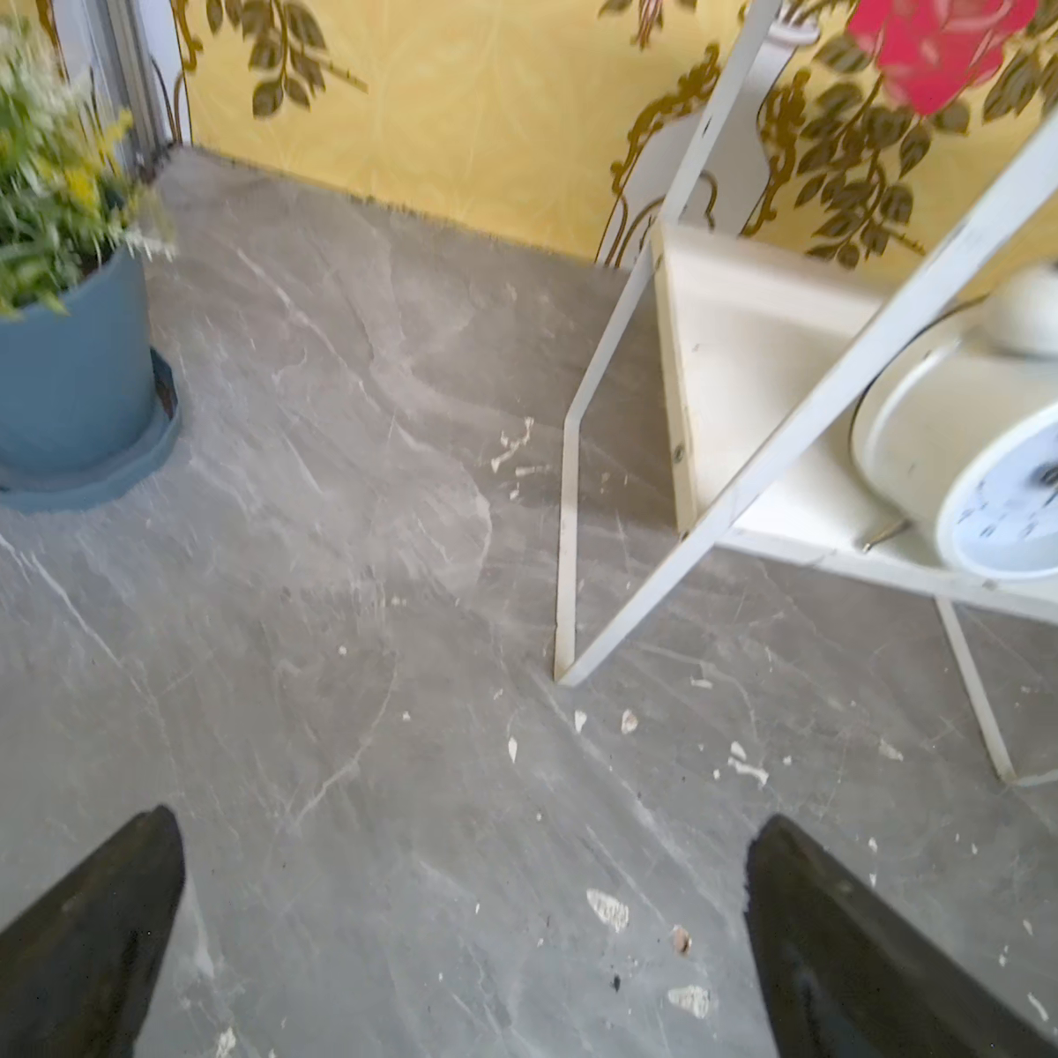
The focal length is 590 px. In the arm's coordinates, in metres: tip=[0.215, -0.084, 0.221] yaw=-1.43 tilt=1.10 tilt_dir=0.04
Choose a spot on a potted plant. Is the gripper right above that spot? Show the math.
Potted plant: at (12, 302)
Going straight down, the gripper lands at: (359, 925)
Offset right in the image ≈ -0.178 m
Offset up in the image ≈ 0.207 m
Image right, in the arm's axes = (cos(yaw), sin(yaw)) = (cos(-1.43), sin(-1.43)) = (0.140, -0.990)
Image up, in the arm's axes = (-sin(yaw), cos(yaw)) = (0.990, 0.140)
Move = offset right × image right + offset up × image up = -0.178 × (0.140, -0.990) + 0.207 × (0.990, 0.140) = (0.180, 0.205) m
Target = tip + move = (0.215, -0.084) + (0.180, 0.205) = (0.395, 0.121) m
Distance to move = √(0.180² + 0.205²) = 0.273 m
Lined up (within 0.02 m)? 0.273 ≥ 0.02, so no
